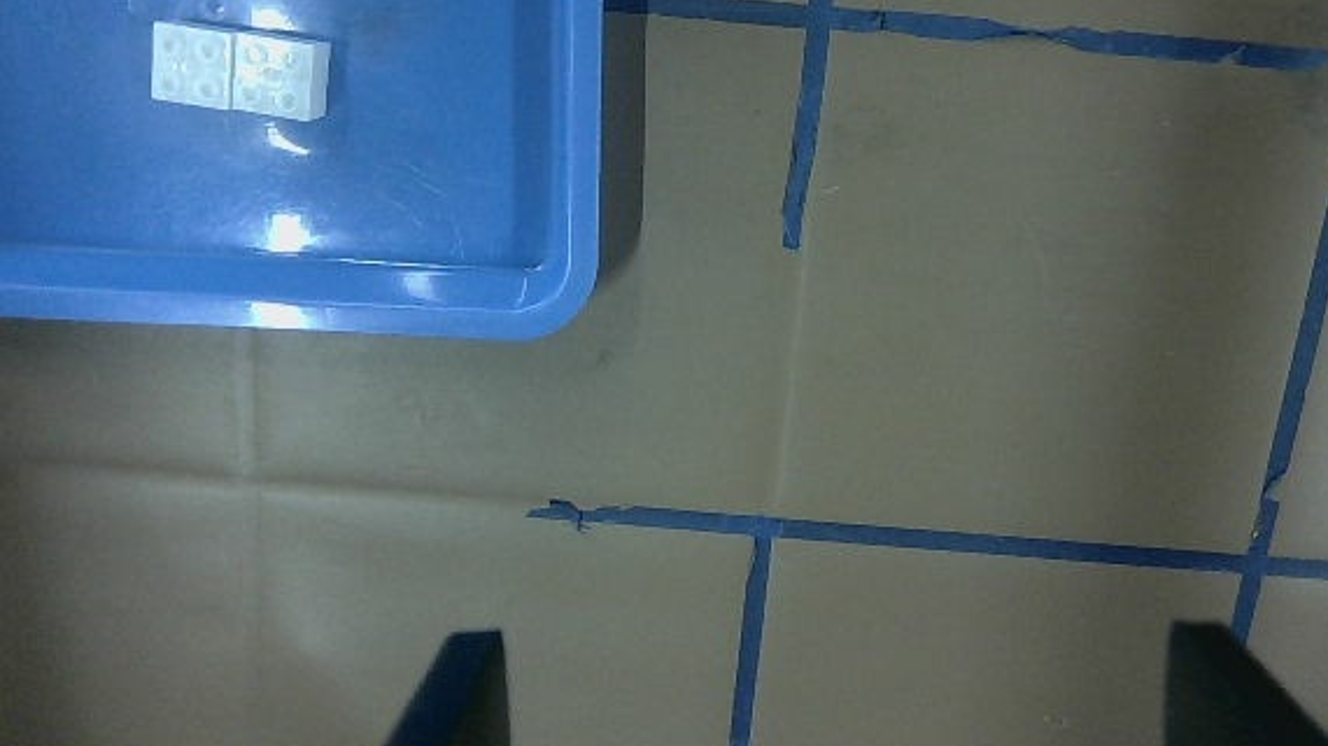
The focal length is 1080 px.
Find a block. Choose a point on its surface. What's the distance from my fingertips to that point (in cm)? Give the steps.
Where the fingertips would meet: at (829, 649), depth: about 16.0 cm
Block: at (189, 54), depth: about 44.4 cm
Ahead = object depth - fingertip depth = 44.4 - 16.0 = 28.4 cm
Right of the fingertips: about -24.2 cm
Down from the fingertips: about -14.1 cm
Total distance = sqrt(ahead^2 + right^2 + down^2) = sqrt(28.4^2 + (-24.2)^2 + (-14.1)^2) = 39.9 cm
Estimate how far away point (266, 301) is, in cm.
46.1
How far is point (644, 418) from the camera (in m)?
0.51
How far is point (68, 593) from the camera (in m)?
0.53
